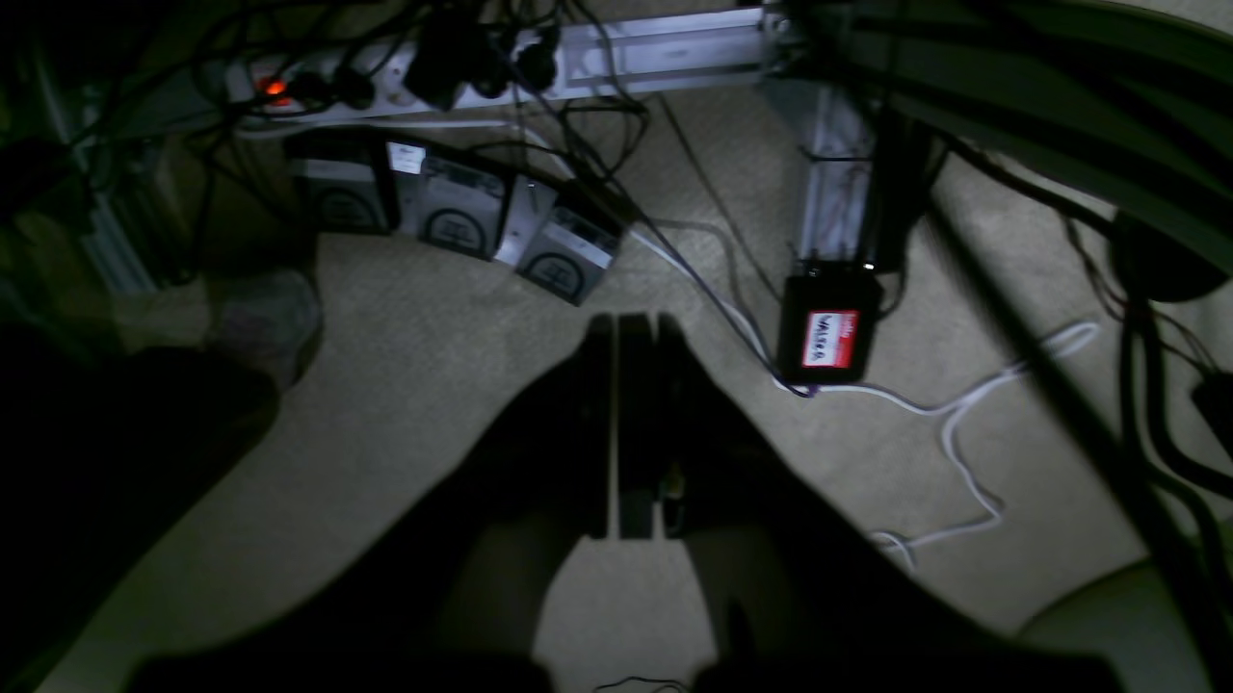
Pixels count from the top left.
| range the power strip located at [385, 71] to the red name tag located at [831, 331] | 509mm |
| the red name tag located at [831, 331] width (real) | 58mm |
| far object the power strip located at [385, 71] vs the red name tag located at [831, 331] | The red name tag |
